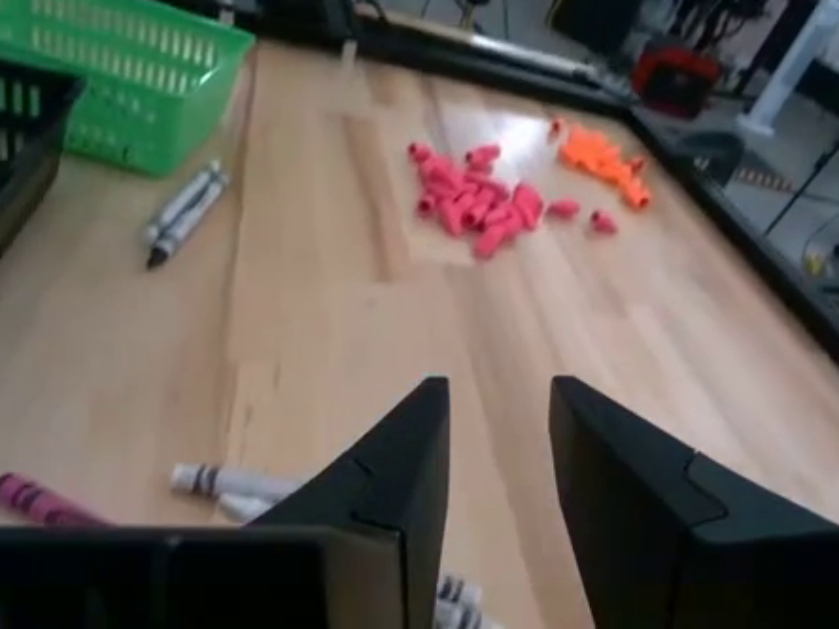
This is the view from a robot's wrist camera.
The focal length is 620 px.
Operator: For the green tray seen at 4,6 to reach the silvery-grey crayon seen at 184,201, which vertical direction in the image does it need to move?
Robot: down
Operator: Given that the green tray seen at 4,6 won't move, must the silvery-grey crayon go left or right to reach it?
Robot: left
